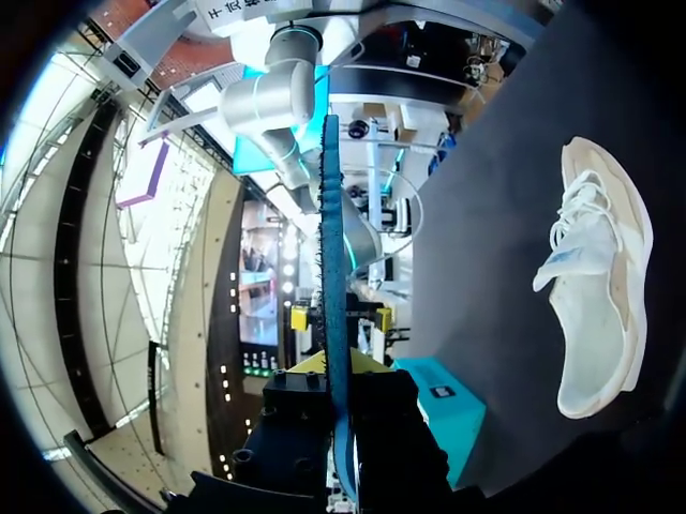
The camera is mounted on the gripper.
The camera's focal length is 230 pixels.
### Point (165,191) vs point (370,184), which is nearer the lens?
point (370,184)

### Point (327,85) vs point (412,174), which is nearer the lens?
point (327,85)

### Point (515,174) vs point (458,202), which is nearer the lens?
point (515,174)

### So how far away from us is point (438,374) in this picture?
1.8 feet

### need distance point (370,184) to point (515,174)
7.7 feet

